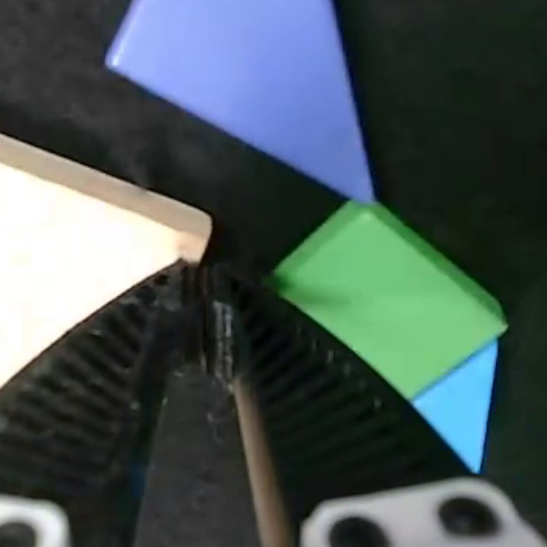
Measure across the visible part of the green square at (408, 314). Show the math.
Actual span ~ 3.8 cm
Edges: (311, 234), (465, 360)
Span in the image = sqrt((465 - 311)**2 + (360 - 234)**2) = 199 px
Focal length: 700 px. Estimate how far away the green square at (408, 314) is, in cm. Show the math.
Depth = focal length * actual span / span in the image = 700 * 3.8 / 199 = 13.4 cm
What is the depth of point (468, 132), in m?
0.118
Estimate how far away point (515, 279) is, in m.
0.133
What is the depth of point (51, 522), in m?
0.074
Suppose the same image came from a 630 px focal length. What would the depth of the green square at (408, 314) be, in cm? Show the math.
Depth = focal length * actual span / span in the image = 630 * 3.8 / 199 = 12.0 cm
